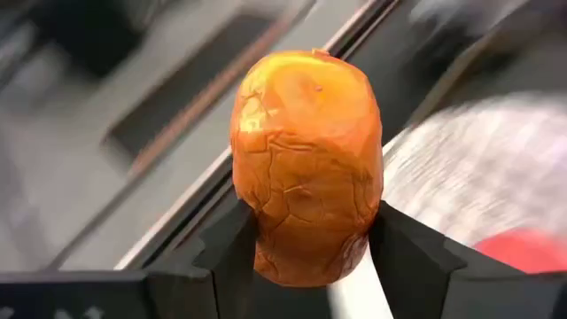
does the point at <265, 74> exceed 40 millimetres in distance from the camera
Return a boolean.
True
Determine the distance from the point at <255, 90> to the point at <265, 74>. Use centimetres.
They're about 0.6 centimetres apart.
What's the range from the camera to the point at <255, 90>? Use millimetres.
Roughly 88 millimetres from the viewpoint.
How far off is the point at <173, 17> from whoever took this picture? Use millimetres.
Somewhere near 2518 millimetres.
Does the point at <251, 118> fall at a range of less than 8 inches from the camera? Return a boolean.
True
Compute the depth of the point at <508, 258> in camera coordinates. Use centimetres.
21.2 centimetres, roughly.
